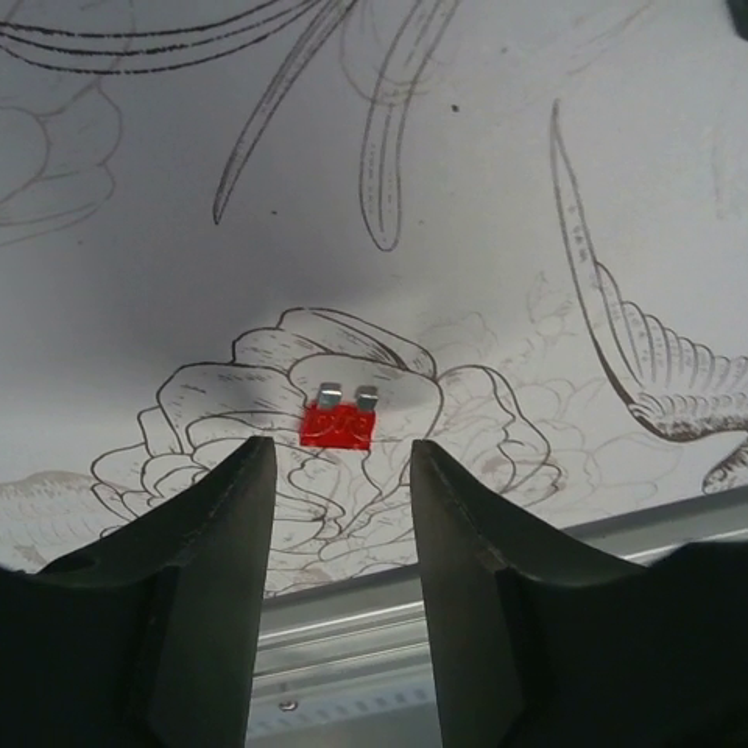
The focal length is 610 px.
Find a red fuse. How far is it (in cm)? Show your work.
Position in the image: (335, 424)
Edge pixels: (304, 414), (374, 419)
Size in pixels = sqrt((374 - 304)^2 + (419 - 414)^2) = 70 px
True size: about 1.8 cm
Depth = focal length * true size / size in pixels = 610 * 1.8 / 70 = 15.7 cm
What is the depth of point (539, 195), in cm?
11.8
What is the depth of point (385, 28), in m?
0.094
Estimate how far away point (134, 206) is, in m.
0.111
